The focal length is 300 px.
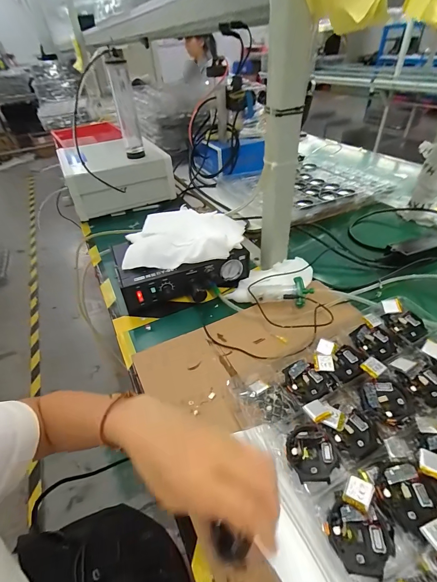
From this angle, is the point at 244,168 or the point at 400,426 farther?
the point at 244,168

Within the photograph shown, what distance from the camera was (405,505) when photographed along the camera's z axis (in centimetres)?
26.9

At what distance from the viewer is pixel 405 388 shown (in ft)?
1.15

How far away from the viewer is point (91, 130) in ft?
4.91

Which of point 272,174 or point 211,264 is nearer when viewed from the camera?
point 272,174

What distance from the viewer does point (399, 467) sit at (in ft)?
0.94

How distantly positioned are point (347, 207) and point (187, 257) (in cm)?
49.7

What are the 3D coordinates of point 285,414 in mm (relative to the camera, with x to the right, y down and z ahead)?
(77, 142, 343)

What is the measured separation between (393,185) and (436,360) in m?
0.63

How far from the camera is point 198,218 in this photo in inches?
22.76

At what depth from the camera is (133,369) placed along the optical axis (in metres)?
0.44

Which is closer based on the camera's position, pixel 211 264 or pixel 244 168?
pixel 211 264

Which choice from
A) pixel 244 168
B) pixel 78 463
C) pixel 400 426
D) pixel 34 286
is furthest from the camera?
pixel 34 286

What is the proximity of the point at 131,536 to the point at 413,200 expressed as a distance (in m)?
0.86

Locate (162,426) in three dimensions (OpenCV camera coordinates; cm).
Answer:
(-4.8, 11.5, 25.4)

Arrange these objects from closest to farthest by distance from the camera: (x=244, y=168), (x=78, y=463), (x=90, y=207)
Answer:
(x=90, y=207) < (x=244, y=168) < (x=78, y=463)

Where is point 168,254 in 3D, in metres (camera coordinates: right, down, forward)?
(-0.089, -0.065, 0.530)

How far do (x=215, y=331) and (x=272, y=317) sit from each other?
0.316ft

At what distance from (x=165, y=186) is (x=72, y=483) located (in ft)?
3.37

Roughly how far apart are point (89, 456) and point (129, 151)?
1.01m

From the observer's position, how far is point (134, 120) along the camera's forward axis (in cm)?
101.9

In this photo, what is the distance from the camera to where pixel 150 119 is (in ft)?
3.30

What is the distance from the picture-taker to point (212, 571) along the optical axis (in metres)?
0.26
